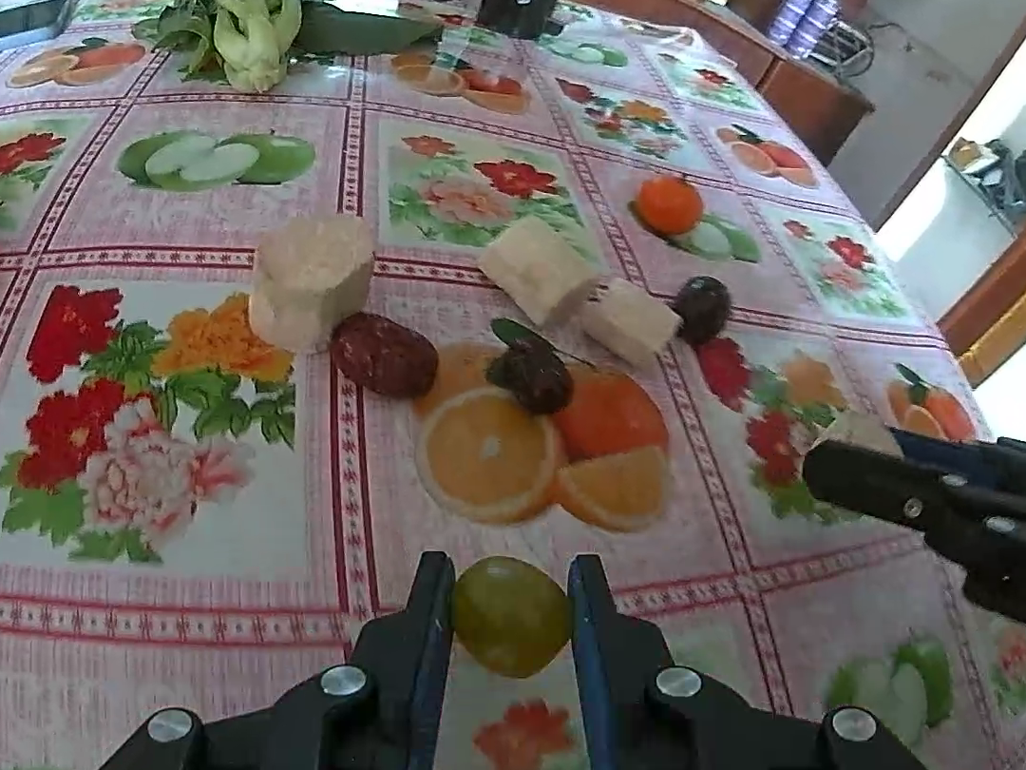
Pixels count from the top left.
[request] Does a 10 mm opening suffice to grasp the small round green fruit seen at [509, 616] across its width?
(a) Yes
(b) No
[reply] (b) No
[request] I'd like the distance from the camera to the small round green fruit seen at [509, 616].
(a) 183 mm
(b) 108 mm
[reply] (b) 108 mm
